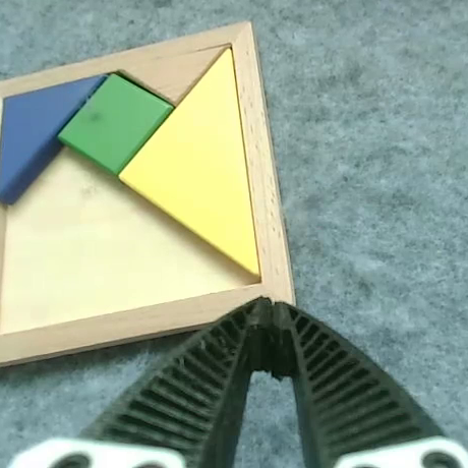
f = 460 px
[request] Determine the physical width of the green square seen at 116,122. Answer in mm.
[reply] approximately 34 millimeters
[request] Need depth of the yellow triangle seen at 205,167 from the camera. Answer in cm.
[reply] approximately 16.7 centimeters
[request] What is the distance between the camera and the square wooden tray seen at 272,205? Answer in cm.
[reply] approximately 15.9 centimeters
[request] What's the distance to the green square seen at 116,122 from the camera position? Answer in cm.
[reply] approximately 17.9 centimeters
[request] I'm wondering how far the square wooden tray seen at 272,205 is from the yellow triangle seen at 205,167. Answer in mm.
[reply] approximately 30 millimeters
